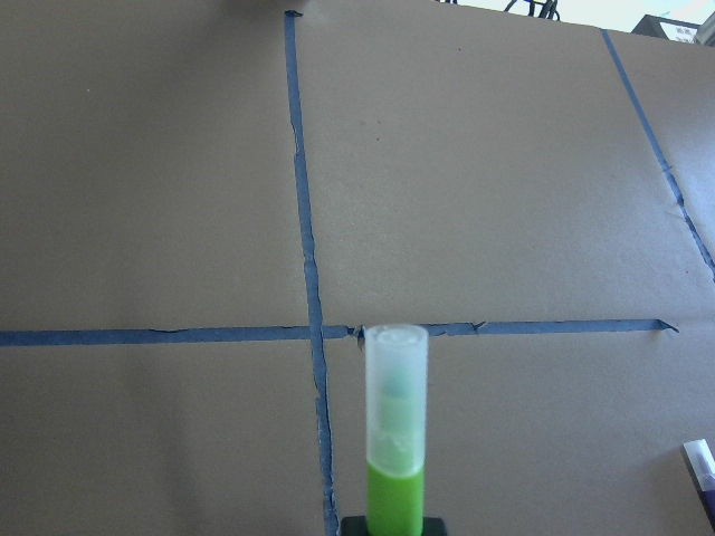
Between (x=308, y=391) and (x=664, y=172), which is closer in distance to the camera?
(x=308, y=391)

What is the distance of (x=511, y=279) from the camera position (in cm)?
44.0

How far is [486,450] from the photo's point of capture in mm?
365

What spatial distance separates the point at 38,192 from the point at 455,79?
39.9 cm

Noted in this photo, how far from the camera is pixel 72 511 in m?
0.29

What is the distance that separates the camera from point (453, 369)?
1.275 ft

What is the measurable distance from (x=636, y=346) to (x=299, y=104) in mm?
362

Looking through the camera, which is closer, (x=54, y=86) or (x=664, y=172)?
(x=54, y=86)

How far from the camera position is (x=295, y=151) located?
1.469ft

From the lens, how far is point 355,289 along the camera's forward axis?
400 mm

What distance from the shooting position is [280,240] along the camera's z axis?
0.40 m

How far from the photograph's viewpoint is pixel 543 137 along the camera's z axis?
535 mm

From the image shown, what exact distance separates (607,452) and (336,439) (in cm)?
20.5

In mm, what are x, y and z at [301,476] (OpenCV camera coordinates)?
(-36, 130, 328)

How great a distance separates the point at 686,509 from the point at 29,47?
2.075ft

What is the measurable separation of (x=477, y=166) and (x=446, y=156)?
1.25 inches

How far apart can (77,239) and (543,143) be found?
434 millimetres

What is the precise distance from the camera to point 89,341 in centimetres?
33.5

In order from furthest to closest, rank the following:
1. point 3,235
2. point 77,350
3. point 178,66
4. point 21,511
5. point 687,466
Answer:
1. point 178,66
2. point 687,466
3. point 3,235
4. point 77,350
5. point 21,511

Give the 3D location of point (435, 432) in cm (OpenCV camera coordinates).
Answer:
(5.4, 11.3, 36.2)

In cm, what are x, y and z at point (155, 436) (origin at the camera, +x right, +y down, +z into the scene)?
(-12.4, 10.1, 31.9)

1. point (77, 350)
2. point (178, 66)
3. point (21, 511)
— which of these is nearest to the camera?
point (21, 511)
